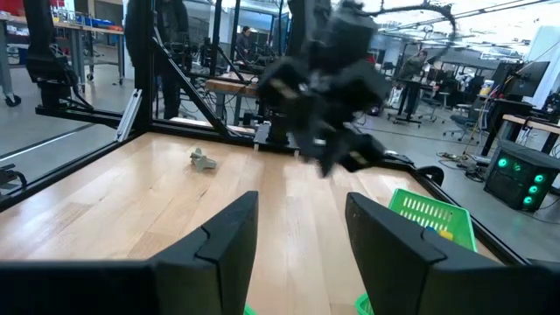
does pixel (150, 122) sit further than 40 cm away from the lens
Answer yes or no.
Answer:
Yes.
